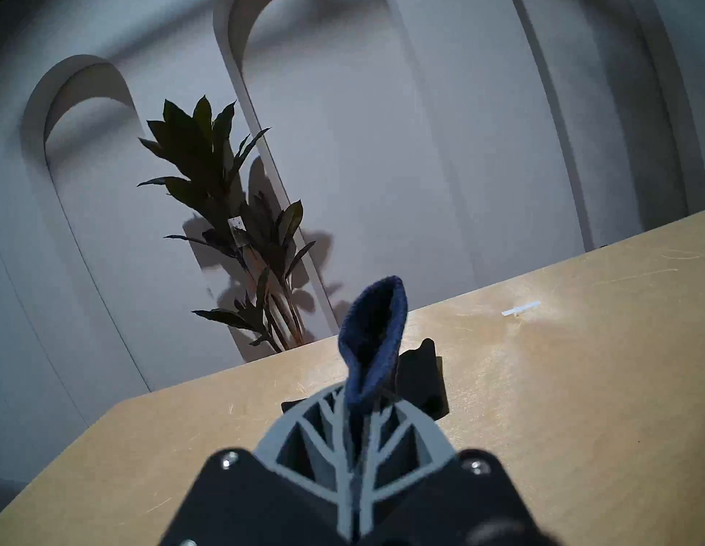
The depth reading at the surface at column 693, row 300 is 10.3 in.
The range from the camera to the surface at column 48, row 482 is 14.5 in.
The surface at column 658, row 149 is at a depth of 64.4 in.
